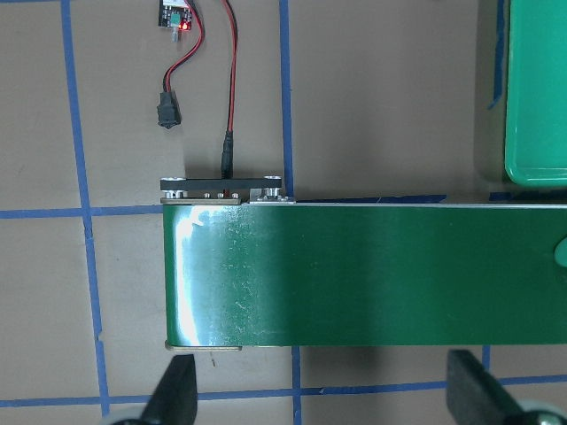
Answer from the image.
What's the depth of point [224, 81] in this frame?
=> I'd estimate 47 centimeters.
Which object lies further away from the lens, point [76, 374] or point [454, 236]?
=> My answer is point [76, 374].
Please determine how far apart point [466, 342] and point [454, 236] are.
=> It comes to 12 centimeters.
I need to know if point [466, 342] is closer than 30 centimeters to the camera. True or false?
=> false
Could you estimate how far point [139, 183] is from the camera?
=> About 48 centimeters.
What is the distance between the camera and point [264, 272]?
=> 42 centimeters, roughly.
